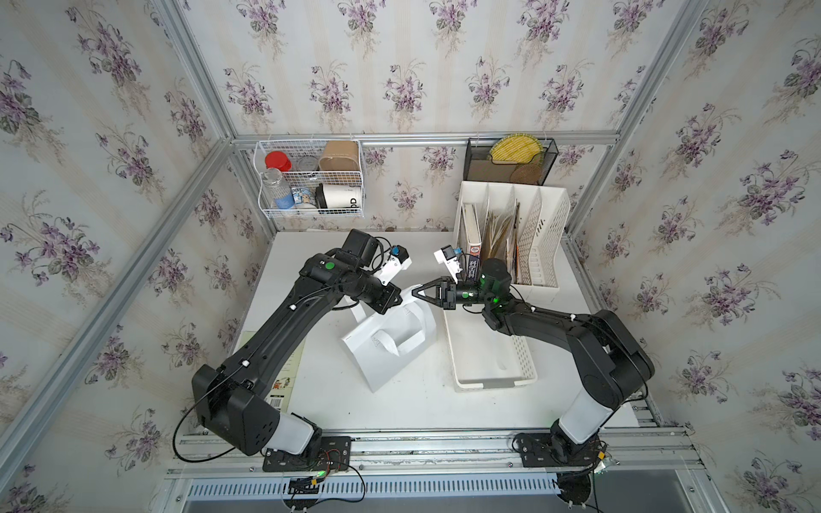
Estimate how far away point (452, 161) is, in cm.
106.1
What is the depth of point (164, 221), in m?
0.702
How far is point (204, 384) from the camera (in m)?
0.403
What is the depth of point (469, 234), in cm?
87.3
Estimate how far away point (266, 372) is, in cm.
49.4
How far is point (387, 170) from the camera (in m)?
1.085
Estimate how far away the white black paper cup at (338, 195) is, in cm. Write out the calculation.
Endpoints: (314, 195), (361, 195)
Real span ≈ 13.7 cm
Span in the image = 361 - 314 = 47 px
Focal length ≈ 310 px
Depth = focal length * real span / span in the image = 310 * 13.7 / 47 = 90.4 cm
